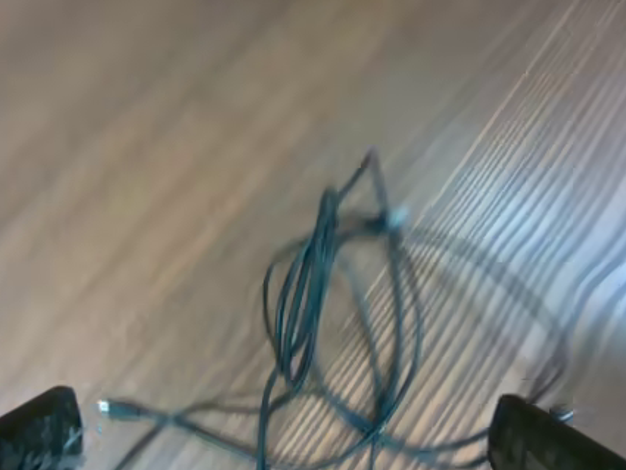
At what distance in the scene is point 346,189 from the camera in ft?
1.245

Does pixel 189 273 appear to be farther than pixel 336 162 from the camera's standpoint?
No

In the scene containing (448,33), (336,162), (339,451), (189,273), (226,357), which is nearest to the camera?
(339,451)

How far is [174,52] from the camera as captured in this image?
444 millimetres

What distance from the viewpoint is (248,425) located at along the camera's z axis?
31.4 centimetres

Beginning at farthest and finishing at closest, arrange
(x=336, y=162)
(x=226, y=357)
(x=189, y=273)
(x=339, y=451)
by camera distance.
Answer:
(x=336, y=162), (x=189, y=273), (x=226, y=357), (x=339, y=451)

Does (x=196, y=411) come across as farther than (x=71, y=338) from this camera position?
No

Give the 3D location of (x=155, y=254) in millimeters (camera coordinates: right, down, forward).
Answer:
(-123, 15, 365)

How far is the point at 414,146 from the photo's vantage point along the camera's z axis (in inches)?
15.41

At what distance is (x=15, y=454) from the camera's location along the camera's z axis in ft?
0.229

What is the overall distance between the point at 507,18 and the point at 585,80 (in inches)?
3.51

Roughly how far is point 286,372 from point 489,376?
13.6 centimetres

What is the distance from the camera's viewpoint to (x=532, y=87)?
40.8 cm

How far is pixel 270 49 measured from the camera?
1.440ft

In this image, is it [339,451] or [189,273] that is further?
[189,273]

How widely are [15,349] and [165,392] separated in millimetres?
122

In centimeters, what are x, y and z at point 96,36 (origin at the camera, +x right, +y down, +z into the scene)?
(-21.1, -19.4, 45.7)

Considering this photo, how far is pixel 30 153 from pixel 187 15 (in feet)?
0.648

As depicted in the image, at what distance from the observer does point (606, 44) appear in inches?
16.61

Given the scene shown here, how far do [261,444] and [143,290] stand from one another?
0.463ft

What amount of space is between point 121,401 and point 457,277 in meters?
0.253

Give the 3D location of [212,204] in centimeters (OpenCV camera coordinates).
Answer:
(-8.0, -2.5, 38.0)

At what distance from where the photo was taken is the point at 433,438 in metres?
0.307
